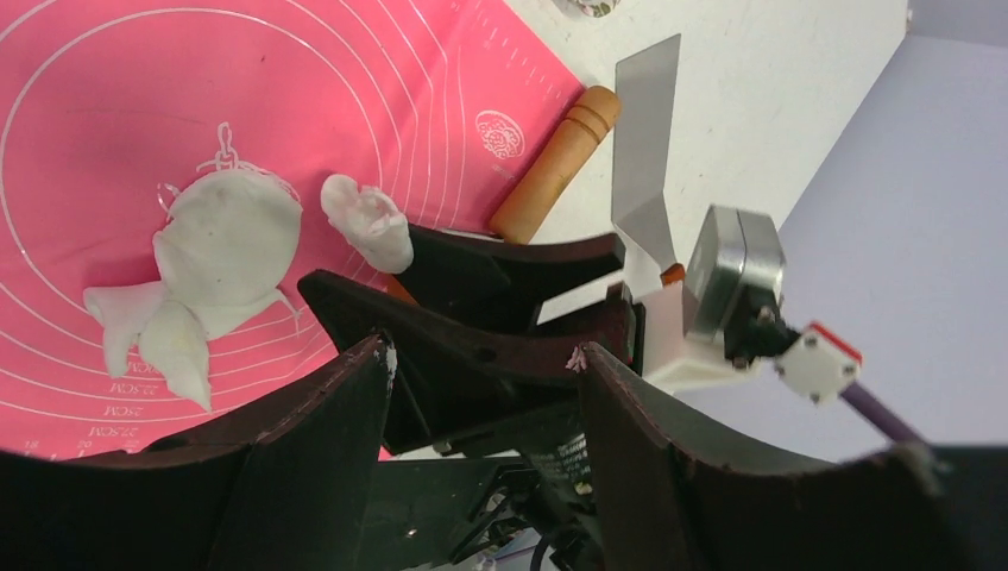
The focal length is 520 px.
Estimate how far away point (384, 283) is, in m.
0.30
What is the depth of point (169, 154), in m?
0.20
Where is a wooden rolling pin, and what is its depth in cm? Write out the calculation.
Pixel: (553, 167)
Edge pixels: (540, 153), (573, 178)
Size in the image = √((573 - 540)² + (178 - 153)²) = 41 px
Real size ≈ 2.6 cm
Depth = focal length · real size / size in the image = 520 · 2.6 / 41 = 33.0 cm
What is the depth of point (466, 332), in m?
0.19
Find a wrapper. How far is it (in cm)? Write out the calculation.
Pixel: (227, 250)
Edge pixels: (141, 357), (286, 183)
Size in the image = √((286 - 141)² + (357 - 183)²) = 226 px
Real size ≈ 10.0 cm
Depth = focal length · real size / size in the image = 520 · 10.0 / 226 = 23.0 cm
